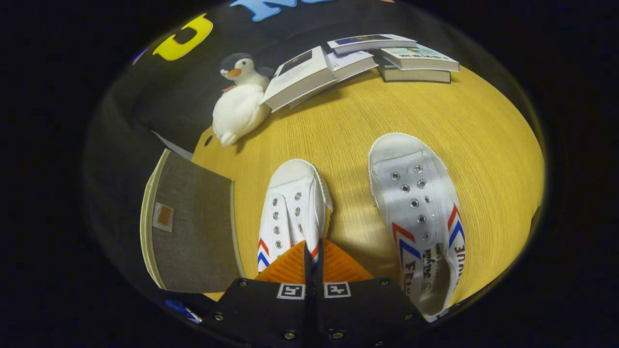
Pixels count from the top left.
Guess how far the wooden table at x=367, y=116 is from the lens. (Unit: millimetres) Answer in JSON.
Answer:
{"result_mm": 233}
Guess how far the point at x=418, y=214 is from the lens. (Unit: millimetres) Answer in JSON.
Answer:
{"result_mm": 120}
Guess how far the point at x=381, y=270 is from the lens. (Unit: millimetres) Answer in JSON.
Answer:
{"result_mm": 146}
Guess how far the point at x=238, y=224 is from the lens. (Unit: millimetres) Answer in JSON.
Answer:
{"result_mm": 277}
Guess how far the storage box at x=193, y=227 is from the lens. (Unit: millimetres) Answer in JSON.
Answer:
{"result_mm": 184}
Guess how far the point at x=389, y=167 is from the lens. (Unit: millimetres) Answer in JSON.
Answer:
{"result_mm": 149}
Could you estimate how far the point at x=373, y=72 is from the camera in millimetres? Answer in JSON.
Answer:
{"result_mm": 271}
